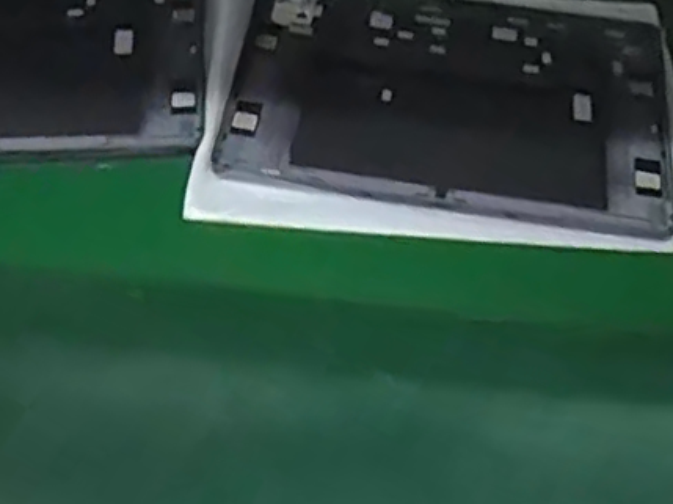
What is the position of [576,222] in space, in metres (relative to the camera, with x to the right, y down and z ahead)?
(0.130, -0.016, 0.490)

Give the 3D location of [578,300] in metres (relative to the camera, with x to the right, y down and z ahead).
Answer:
(0.123, 0.025, 0.459)

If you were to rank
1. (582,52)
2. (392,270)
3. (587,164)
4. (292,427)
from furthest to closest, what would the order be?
(582,52), (587,164), (392,270), (292,427)

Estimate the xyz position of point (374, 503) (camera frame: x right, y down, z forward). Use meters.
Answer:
(0.017, 0.112, 0.400)

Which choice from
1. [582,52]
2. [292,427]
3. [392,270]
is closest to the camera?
[292,427]

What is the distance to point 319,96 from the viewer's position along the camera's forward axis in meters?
0.535

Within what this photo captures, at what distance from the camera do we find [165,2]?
57.2cm

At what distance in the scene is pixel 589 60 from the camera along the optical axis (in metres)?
0.566

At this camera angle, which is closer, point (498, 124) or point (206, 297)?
point (206, 297)

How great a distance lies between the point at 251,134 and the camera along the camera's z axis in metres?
0.513

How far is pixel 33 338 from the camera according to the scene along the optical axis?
42.2 centimetres

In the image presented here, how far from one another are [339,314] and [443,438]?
0.269ft

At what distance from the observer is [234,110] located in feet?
1.707

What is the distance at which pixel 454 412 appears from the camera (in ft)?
1.403

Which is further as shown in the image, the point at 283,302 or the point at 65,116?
the point at 65,116

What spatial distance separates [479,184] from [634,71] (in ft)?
0.456

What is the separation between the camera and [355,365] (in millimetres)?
441

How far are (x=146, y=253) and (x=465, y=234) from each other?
6.62 inches

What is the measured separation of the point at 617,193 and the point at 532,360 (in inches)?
4.90

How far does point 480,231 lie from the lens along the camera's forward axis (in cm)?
48.4

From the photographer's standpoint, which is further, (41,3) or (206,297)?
(41,3)

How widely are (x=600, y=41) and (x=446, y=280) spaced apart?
0.707 ft

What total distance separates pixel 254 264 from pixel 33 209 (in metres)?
0.119
